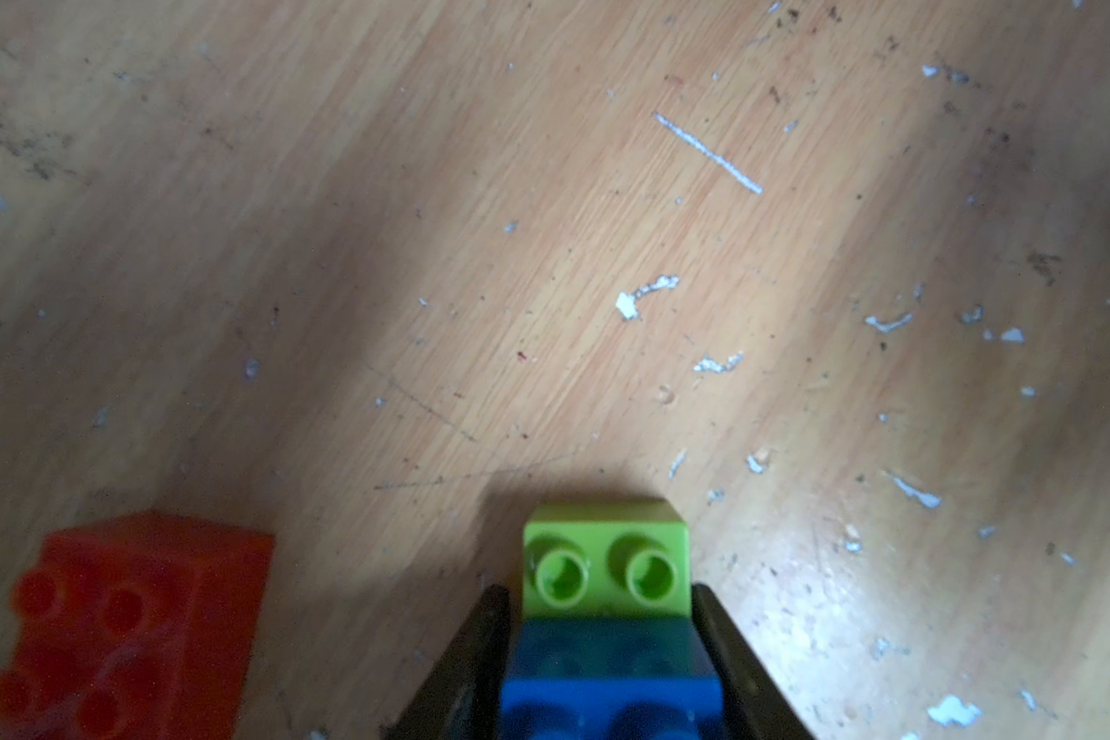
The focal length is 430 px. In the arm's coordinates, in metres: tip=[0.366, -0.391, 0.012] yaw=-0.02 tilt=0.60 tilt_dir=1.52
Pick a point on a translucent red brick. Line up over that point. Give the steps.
Translucent red brick: pixel (130, 630)
Spot straight below the gripper: (589, 604)
Error right in the picture: about -0.082 m
Error up in the picture: about 0.003 m
Picture right, in the arm's axes = (cos(yaw), sin(yaw)) = (cos(-0.02), sin(-0.02)) = (1.000, -0.020)
Picture up, in the arm's axes = (-sin(yaw), cos(yaw)) = (0.020, 1.000)
Move = error right * picture right + error up * picture up = -0.082 * (1.000, -0.020) + 0.003 * (0.020, 1.000) = (-0.082, 0.005) m
New position = tip + move = (0.366, -0.391) + (-0.082, 0.005) = (0.284, -0.386) m
Length of the move = sqrt((-0.082)^2 + 0.005^2) = 0.082 m
Lined up already (within 0.02 m)? 0.082 >= 0.02, so no
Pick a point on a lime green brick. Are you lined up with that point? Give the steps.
Lime green brick: pixel (605, 565)
Spot straight below the gripper: (589, 604)
Error right in the picture: about 0.003 m
Error up in the picture: about 0.013 m
Picture right, in the arm's axes = (cos(yaw), sin(yaw)) = (cos(-0.02), sin(-0.02)) = (1.000, -0.020)
Picture up, in the arm's axes = (-sin(yaw), cos(yaw)) = (0.020, 1.000)
Move = error right * picture right + error up * picture up = 0.003 * (1.000, -0.020) + 0.013 * (0.020, 1.000) = (0.003, 0.013) m
New position = tip + move = (0.366, -0.391) + (0.003, 0.013) = (0.369, -0.378) m
Length of the move = sqrt(0.003^2 + 0.013^2) = 0.013 m
Lined up (within 0.02 m)? 0.013 < 0.02, so yes
